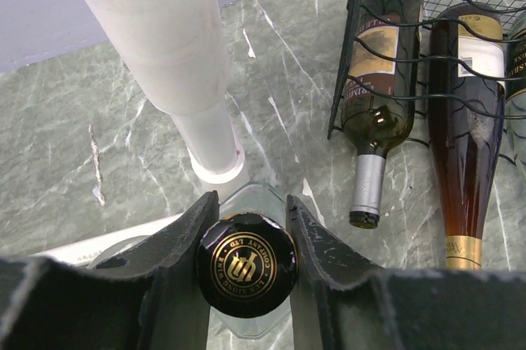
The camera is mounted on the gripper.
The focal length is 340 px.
In a depth visualization where nearer surfaces are drawn brighter, which would appear brighter, the amber wine bottle near x=464, y=132 or the gold-capped bottle near x=245, y=256? Answer in JSON. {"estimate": "the gold-capped bottle"}
Which side of the gold-capped bottle near x=245, y=256, right or left as the camera sees it, would you poke so that it slides closer to the amber wine bottle near x=464, y=132? Answer in JSON. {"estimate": "left"}
If the image were flipped so that up becomes down, which side of the amber wine bottle near x=464, y=132 would the gold-capped bottle near x=245, y=256 be on, left or right? Answer in JSON. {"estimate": "left"}
